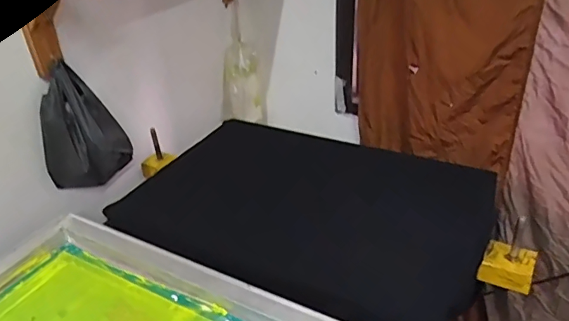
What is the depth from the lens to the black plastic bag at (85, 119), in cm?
93.8
